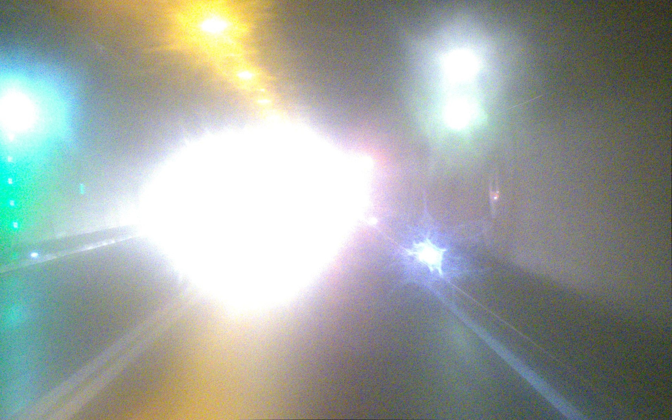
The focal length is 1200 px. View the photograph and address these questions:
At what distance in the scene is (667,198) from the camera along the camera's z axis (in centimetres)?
1218

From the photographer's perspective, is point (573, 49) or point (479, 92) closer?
point (573, 49)

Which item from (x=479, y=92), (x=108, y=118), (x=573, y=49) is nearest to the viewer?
(x=573, y=49)

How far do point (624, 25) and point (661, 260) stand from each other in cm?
285

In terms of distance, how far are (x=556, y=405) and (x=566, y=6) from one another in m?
8.42

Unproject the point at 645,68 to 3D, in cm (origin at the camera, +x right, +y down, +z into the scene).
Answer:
(331, -145, 1272)

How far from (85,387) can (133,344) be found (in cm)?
246

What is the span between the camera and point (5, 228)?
1050 inches

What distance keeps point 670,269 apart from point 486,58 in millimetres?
12157

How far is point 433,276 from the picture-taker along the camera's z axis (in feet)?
66.8

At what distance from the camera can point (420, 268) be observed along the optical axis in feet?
73.9

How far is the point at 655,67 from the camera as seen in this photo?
1246 centimetres

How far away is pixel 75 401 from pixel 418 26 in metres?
19.1

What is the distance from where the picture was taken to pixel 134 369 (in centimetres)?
1015

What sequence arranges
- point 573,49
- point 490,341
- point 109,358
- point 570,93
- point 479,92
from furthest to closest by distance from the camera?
point 479,92 > point 570,93 > point 573,49 > point 490,341 > point 109,358

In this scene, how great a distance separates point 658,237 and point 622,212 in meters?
1.83

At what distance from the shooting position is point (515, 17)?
19339 millimetres

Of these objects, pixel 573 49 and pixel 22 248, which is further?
pixel 22 248

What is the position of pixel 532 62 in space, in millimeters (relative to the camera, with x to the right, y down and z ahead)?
(3161, -2262, 19068)

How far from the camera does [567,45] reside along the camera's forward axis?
16.4 m

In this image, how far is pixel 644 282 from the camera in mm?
12765

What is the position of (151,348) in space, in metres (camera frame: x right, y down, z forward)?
(-1.76, 1.37, 11.54)
